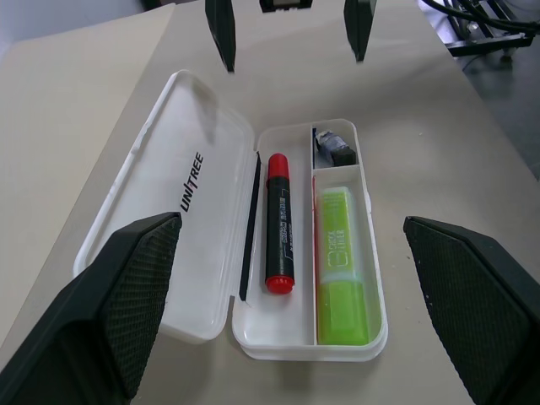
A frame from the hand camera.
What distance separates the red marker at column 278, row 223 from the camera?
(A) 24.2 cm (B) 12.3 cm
A
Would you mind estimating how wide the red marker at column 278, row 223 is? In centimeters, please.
1.8 cm
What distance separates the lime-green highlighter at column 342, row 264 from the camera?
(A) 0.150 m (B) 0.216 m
B
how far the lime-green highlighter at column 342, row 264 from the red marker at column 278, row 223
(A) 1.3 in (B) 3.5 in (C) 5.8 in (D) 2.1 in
D
